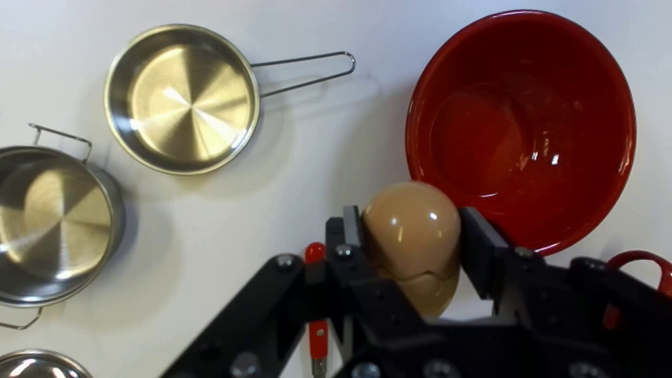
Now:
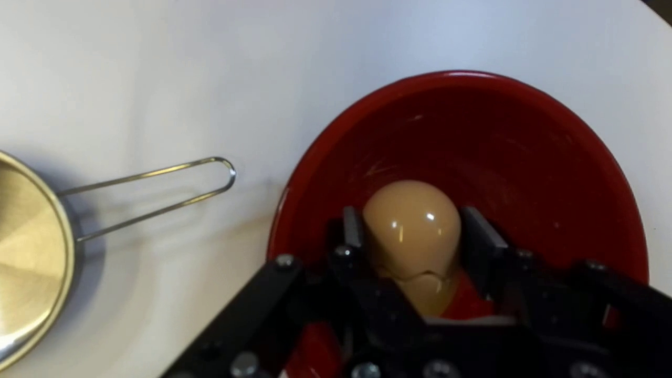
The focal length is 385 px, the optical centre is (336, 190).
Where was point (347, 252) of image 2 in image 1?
on the gripper
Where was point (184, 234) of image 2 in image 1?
[314, 106]
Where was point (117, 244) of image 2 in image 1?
[271, 108]
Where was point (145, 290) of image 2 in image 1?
[288, 140]
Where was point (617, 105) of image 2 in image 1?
[625, 41]
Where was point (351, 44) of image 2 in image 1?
out of view
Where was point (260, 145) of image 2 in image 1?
[367, 49]
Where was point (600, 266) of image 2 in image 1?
on the gripper
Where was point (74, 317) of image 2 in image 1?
[244, 152]
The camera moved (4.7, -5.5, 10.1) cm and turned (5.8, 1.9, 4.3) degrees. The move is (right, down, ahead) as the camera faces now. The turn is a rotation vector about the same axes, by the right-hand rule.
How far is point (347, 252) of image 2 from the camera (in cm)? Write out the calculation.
Match in image 1: it moves with the camera, so can't triangulate
Depth by eye ≈ 12.5 cm
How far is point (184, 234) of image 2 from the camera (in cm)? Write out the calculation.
Match in image 1: (314, 106)
Lens distortion: small
With the camera's turn undone = (314, 106) rotated by (-5.8, -1.9, -4.3) degrees = (297, 148)
Disparity in x = 297 - 184 = 113 px
Pixels from centre = 297 - 336 = -39 px
Depth = (focal length · move right - pixels from centre · move ahead) / disparity = (385 · 4.7 - (-39) · 10.1) / 113 = (1809.5 - (-393.9)) / 113 = 2203.4 / 113 = 19.5 cm
